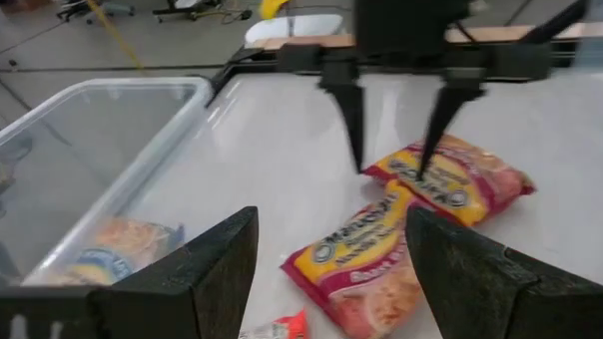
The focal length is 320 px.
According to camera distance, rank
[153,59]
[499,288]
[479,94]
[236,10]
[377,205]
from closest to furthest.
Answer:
[499,288] → [479,94] → [377,205] → [153,59] → [236,10]

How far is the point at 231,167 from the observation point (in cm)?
45.1

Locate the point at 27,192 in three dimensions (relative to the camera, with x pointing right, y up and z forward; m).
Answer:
(-0.277, -0.024, 0.328)

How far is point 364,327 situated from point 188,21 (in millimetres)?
4410

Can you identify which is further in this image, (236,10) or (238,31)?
(236,10)

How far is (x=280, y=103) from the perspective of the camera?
0.554 m

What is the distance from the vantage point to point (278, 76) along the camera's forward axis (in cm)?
62.9

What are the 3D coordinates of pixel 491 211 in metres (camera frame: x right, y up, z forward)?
(0.178, -0.040, 0.298)

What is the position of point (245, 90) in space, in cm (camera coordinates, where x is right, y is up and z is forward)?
(-10.6, 14.9, 60.9)

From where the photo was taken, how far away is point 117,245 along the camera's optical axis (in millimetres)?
325

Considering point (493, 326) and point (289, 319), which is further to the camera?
point (289, 319)

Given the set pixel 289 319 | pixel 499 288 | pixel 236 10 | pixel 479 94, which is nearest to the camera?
pixel 499 288

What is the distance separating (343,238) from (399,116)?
10.12 inches

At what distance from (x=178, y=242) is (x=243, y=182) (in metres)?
0.121

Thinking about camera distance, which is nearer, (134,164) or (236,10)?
(134,164)

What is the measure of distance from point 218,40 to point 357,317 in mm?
3470

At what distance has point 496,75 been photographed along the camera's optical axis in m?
0.197

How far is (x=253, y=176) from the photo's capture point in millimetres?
428

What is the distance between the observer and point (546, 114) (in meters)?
0.419

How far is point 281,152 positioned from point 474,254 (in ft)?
1.295

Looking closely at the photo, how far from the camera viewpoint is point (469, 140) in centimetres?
40.9

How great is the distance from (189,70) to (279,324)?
2.997 metres

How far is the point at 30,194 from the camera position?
33.0 cm
